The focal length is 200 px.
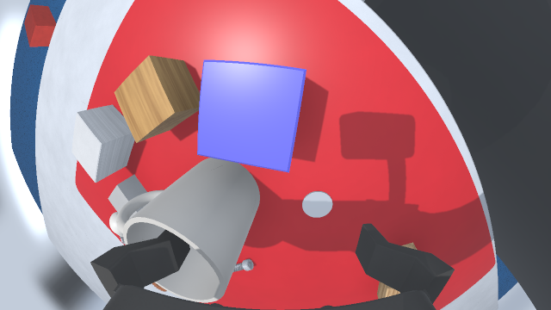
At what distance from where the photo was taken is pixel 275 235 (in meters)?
0.18

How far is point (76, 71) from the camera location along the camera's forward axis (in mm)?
159

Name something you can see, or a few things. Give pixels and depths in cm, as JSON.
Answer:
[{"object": "coin", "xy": [317, 204], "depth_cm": 16.3}, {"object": "mug", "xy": [201, 220], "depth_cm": 9.3}, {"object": "cube", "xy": [157, 96], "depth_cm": 10.9}, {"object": "block", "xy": [250, 113], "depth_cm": 9.7}, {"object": "bolt", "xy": [244, 265], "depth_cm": 18.7}]

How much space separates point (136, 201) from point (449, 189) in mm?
281

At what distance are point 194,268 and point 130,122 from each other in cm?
11.4

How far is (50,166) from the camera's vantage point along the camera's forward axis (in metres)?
0.23

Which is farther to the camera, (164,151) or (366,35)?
(164,151)

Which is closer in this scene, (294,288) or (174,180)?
(174,180)

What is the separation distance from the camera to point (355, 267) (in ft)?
0.60

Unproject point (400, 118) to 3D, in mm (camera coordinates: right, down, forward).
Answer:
(96, -28, 134)

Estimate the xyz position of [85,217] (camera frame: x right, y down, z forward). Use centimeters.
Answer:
(-34.5, 11.3, 24.4)

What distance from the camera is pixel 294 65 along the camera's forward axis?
0.13 m

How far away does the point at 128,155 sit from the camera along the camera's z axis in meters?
0.18

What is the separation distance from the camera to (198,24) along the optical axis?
13.1cm

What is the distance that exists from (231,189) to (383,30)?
158mm

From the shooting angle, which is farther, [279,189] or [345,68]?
[279,189]

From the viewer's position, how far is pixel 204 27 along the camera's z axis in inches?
5.19

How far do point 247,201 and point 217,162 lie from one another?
3.9 cm
